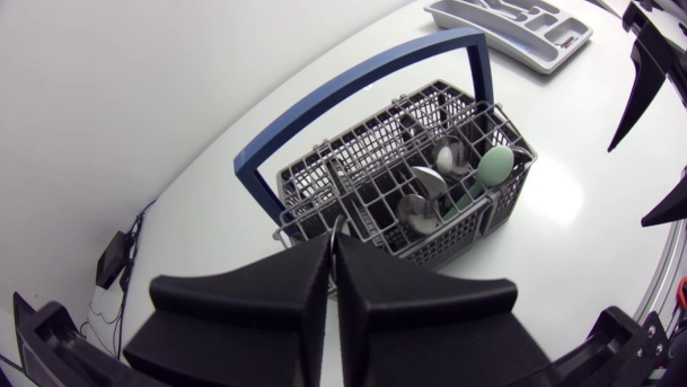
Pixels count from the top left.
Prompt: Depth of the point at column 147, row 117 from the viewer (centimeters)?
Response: The point at column 147, row 117 sits 52.6 centimeters from the camera.

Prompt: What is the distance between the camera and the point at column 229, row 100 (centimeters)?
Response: In camera coordinates, the point at column 229, row 100 has a depth of 63.1 centimeters.

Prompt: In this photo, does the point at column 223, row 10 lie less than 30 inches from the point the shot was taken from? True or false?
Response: True.

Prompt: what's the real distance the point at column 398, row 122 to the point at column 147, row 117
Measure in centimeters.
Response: In the real scene, the point at column 398, row 122 and the point at column 147, row 117 are separated by 66.6 centimeters, point to point.

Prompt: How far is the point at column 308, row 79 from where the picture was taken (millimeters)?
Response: The camera is separated from the point at column 308, row 79 by 612 millimeters.

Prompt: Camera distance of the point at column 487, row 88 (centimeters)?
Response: Seen from the camera, the point at column 487, row 88 lies at a depth of 18.6 centimeters.

